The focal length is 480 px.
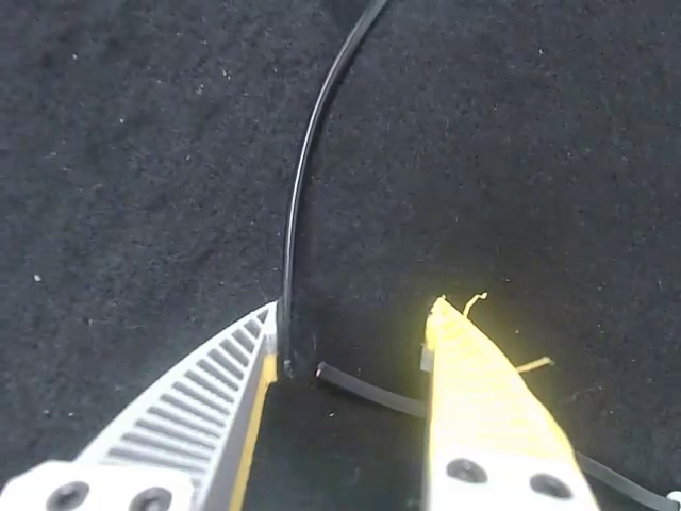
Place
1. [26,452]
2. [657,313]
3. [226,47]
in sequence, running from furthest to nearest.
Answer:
[657,313], [226,47], [26,452]

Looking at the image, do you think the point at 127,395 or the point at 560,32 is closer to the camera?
the point at 127,395

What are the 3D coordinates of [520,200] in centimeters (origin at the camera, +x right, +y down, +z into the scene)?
(6.6, -1.6, 16.6)

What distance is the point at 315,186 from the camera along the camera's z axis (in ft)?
0.495

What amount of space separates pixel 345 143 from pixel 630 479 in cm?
15.0

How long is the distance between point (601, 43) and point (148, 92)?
160 mm

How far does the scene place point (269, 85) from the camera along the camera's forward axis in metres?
0.150

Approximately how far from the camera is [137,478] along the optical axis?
7.0 cm

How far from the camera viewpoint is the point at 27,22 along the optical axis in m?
0.138

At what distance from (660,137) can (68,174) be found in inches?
7.98

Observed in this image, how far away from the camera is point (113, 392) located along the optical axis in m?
0.133

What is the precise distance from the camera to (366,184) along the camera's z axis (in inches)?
6.08

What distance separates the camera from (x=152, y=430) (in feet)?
0.279

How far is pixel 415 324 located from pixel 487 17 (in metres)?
0.109

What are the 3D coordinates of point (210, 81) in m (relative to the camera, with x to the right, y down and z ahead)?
(-0.036, -0.050, 0.147)

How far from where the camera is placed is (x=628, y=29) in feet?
0.596

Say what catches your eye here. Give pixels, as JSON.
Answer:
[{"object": "thin black cable", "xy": [298, 192]}]

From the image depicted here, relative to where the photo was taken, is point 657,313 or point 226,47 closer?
point 226,47
